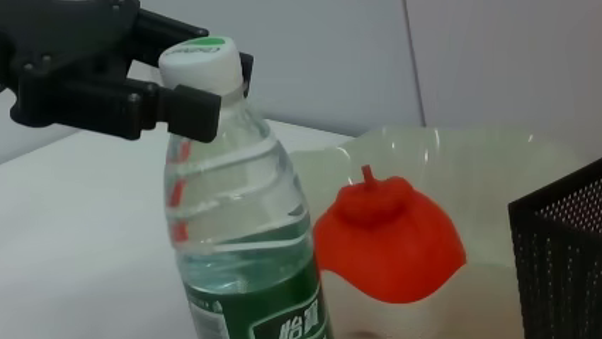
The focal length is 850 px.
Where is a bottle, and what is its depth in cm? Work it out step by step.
Location: (237, 207)
Edges: (179, 264), (310, 229)
Span in pixels = sqrt((310 - 179)^2 + (264 - 229)^2) = 136 px
Actual span ≈ 6.0 cm
Depth = focal length * actual span / span in pixels = 850 * 6.0 / 136 = 37.5 cm
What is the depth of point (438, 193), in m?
0.580
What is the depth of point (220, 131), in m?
0.361
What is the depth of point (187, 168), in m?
0.368
